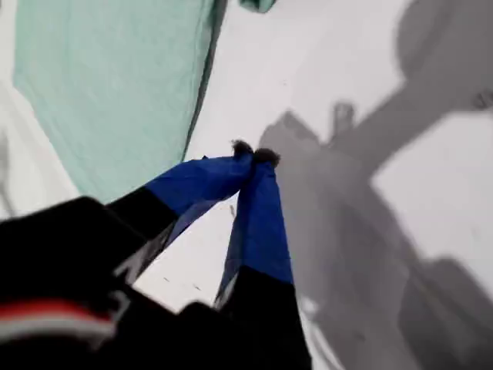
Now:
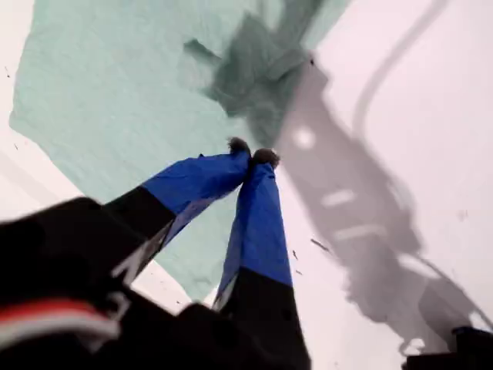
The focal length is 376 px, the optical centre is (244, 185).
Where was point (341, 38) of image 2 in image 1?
out of view
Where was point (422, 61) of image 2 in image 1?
out of view
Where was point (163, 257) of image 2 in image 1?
hidden
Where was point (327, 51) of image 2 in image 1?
out of view
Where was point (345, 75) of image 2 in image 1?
out of view
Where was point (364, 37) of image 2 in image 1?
out of view
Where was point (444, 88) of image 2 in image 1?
out of view
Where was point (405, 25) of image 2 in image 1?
out of view
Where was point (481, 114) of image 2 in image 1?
out of view
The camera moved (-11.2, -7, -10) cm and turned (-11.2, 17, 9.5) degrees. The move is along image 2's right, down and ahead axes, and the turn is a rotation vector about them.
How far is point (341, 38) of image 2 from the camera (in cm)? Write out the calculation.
In image 1: out of view, so can't triangulate
Depth by eye: about 22.8 cm
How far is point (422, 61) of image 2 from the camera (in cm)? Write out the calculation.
In image 1: out of view, so can't triangulate
Depth by eye: about 21.6 cm
